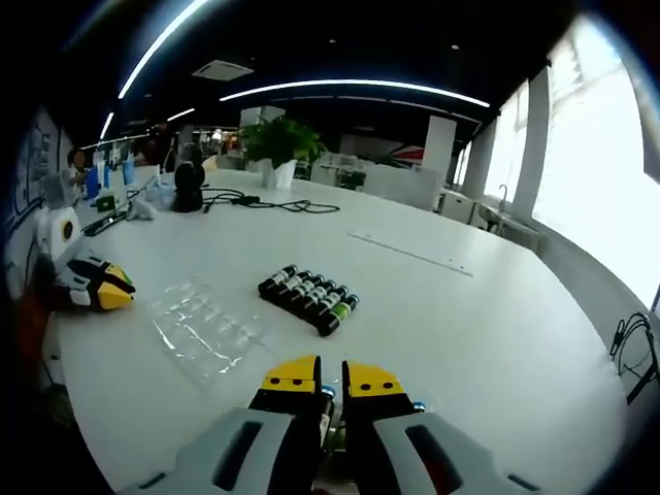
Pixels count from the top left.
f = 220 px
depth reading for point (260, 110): 4.691 m
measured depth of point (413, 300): 0.304 m
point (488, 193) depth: 3.366 m
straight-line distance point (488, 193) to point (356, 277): 4.328 m
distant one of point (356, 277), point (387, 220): Point (387, 220)
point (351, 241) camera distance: 0.469 m
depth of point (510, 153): 2.383 m
